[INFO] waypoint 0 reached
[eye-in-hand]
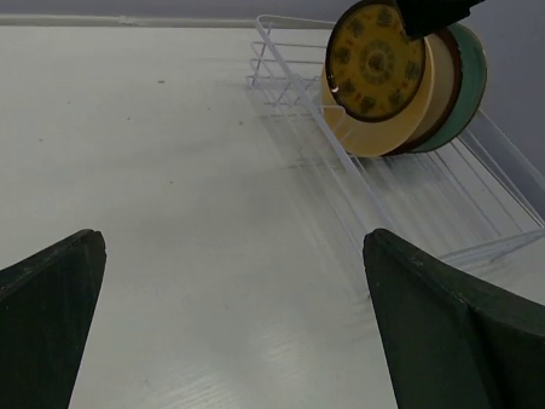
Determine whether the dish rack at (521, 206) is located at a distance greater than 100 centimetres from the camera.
no
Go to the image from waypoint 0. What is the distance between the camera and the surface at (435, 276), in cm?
Somewhere near 10.2 centimetres.
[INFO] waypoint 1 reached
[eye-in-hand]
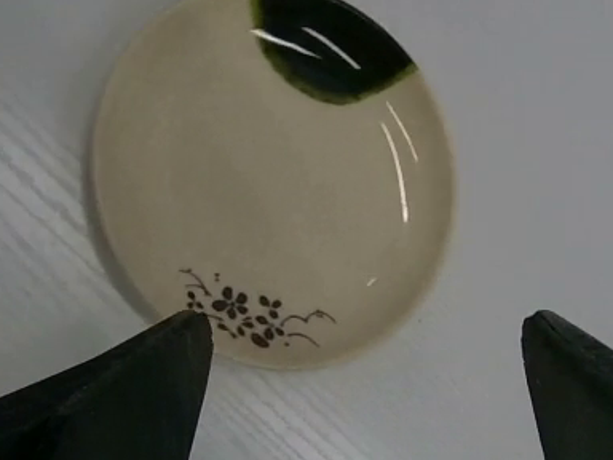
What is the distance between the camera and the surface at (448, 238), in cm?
Roughly 27.7 centimetres.
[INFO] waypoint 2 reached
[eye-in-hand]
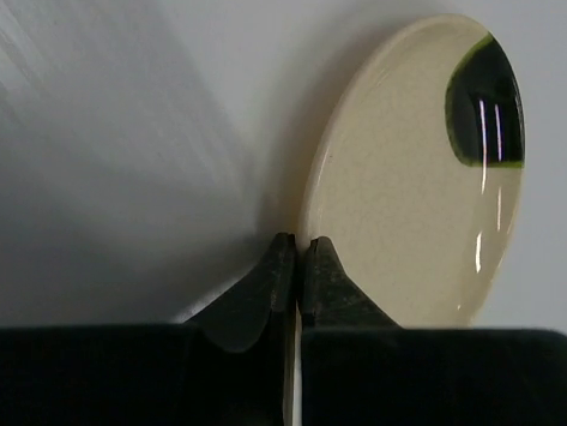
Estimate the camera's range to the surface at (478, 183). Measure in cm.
21.7 centimetres.
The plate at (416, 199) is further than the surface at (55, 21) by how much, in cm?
Roughly 8.7 centimetres.
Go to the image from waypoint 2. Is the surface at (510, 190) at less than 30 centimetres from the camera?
yes
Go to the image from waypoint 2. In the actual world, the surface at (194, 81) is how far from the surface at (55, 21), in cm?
I'd say 3.3 centimetres.
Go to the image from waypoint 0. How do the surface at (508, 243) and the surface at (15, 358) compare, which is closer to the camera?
The surface at (15, 358) is closest.
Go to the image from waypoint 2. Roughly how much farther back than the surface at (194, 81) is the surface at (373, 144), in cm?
Looks like 4.2 centimetres.
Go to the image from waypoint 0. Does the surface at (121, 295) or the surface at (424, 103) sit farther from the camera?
The surface at (424, 103) is further away.
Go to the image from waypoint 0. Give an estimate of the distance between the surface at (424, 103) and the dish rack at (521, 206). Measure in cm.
Estimated: 33.6 centimetres.
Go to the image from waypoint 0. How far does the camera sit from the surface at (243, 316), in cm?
47.5 centimetres from the camera.
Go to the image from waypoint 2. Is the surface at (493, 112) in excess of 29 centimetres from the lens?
no
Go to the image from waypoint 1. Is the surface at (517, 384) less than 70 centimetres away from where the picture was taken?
yes
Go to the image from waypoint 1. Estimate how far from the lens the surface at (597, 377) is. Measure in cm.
9.7 centimetres, roughly.
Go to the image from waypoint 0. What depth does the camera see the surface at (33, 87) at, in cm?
55.3 centimetres.
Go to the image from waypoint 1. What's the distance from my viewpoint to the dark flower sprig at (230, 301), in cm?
Somewhere near 24.2 centimetres.
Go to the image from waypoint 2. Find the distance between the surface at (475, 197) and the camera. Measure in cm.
The depth is 21.7 centimetres.
